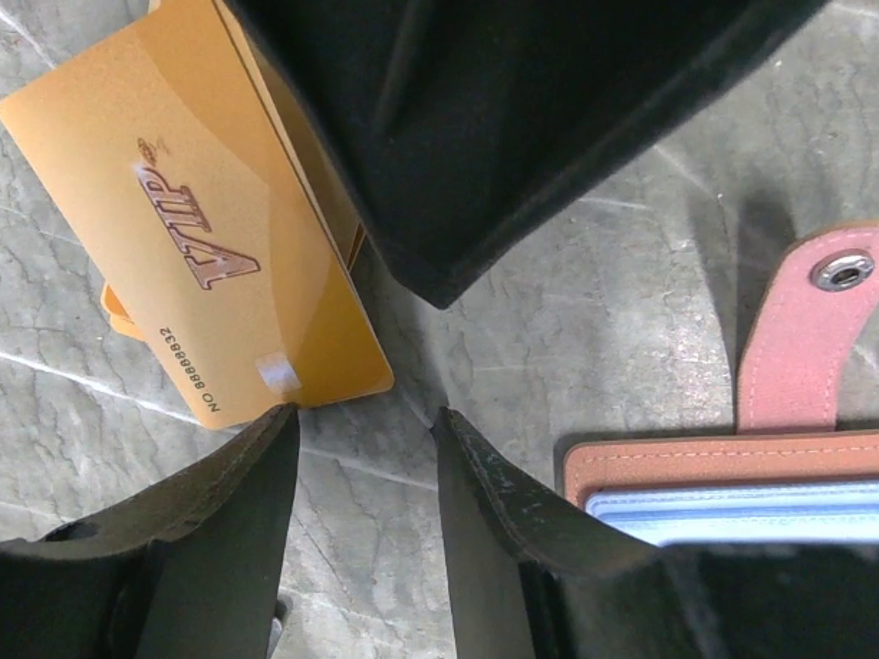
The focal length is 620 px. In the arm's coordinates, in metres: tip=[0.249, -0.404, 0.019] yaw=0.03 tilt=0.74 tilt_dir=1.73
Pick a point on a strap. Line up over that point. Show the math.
Strap: pixel (839, 266)
Where the gripper would land: (370, 415)
Offset right in the image ≈ 0.091 m
Offset up in the image ≈ 0.038 m
Image right, in the arm's axes = (cos(yaw), sin(yaw)) = (cos(0.03), sin(0.03)) = (1.000, 0.030)
Image up, in the arm's axes = (-sin(yaw), cos(yaw)) = (-0.030, 1.000)
Move = offset right · image right + offset up · image up = 0.091 · (1.000, 0.030) + 0.038 · (-0.030, 1.000) = (0.090, 0.041) m
Goal = tip + move = (0.249, -0.404) + (0.090, 0.041) = (0.339, -0.363) m
Distance to move = √(0.090² + 0.041²) = 0.099 m
Already lined up (within 0.02 m)? 0.099 ≥ 0.02, so no
